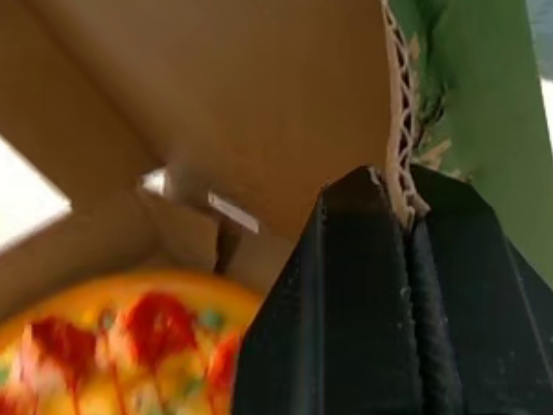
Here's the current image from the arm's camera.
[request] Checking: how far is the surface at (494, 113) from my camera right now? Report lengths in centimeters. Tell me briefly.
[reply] 10.0 centimeters or so.
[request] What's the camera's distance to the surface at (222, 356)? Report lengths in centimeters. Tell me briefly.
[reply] Looks like 27.7 centimeters.
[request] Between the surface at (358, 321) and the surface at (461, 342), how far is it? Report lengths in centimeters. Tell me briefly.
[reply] roughly 0.9 centimeters
